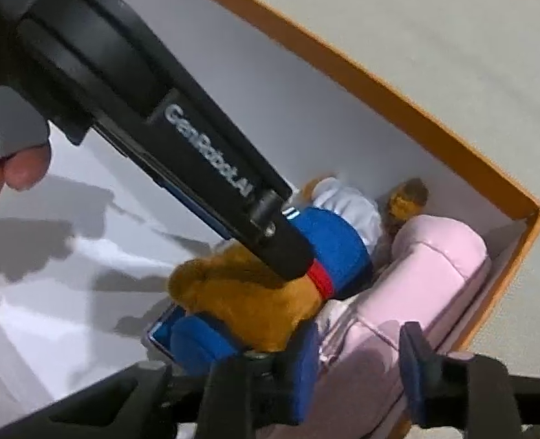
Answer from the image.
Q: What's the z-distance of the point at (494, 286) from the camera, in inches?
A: 6.4 in
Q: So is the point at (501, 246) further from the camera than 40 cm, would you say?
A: No
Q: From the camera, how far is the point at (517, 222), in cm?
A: 18.0 cm
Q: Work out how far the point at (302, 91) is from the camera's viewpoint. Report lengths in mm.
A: 232 mm
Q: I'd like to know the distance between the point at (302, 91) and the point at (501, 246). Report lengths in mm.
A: 120 mm
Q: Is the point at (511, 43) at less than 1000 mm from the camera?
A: Yes
